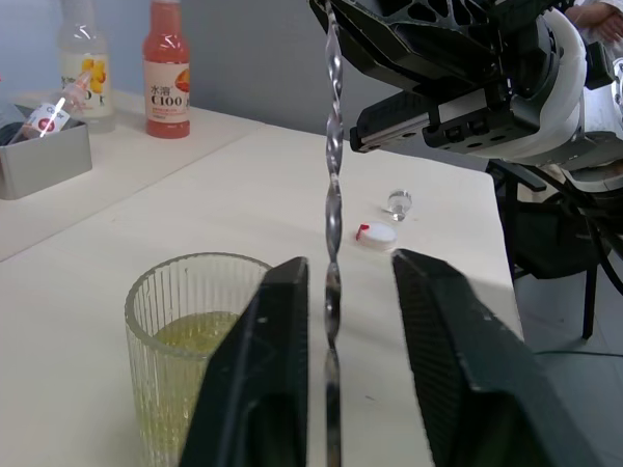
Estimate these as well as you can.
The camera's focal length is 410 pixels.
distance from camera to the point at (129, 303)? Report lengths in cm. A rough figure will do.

16 centimetres.

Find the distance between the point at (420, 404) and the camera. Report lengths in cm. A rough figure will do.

8 centimetres.

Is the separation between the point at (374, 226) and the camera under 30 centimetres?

No.

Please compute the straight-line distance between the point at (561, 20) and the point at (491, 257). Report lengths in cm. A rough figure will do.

29 centimetres.

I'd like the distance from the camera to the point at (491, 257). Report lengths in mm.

420 millimetres.

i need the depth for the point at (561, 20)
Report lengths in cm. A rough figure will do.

17 centimetres.

